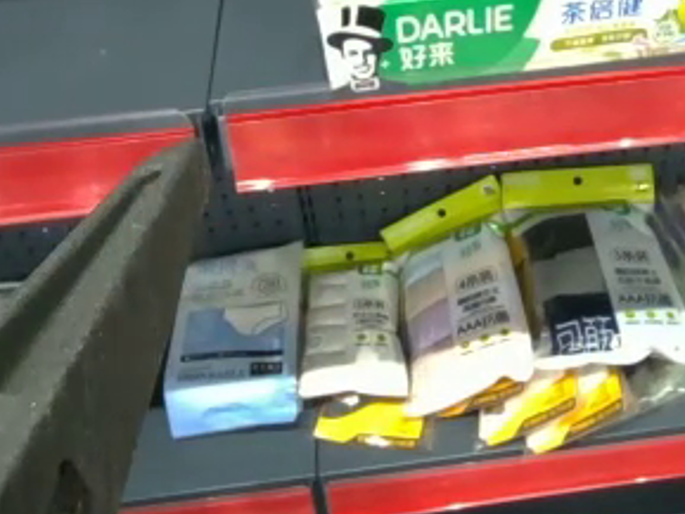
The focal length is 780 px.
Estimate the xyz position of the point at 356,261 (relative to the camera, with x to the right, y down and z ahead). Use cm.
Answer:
(1.9, 0.3, 83.7)

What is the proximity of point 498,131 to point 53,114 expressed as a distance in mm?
231

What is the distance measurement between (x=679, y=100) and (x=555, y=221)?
369 millimetres

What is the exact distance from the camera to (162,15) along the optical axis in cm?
46.3

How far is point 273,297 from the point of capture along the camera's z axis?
80.3 centimetres

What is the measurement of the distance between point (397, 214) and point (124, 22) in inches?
17.57

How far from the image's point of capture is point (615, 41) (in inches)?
14.92

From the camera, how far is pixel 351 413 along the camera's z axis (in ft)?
2.598

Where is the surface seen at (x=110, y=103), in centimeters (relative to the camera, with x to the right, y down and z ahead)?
(-11.9, -8.1, 41.2)

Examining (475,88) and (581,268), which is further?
(581,268)

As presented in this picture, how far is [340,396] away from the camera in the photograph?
2.632 ft

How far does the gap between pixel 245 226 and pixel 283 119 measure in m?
0.459

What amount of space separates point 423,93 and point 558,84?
71 mm

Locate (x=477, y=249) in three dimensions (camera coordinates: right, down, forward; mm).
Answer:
(136, -8, 756)

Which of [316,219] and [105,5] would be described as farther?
[316,219]

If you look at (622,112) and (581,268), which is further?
(581,268)

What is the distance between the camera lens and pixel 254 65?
0.418 metres

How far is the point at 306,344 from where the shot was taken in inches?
30.93

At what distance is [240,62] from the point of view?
421mm

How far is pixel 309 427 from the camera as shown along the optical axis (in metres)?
0.801

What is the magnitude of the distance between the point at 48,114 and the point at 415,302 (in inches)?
17.28
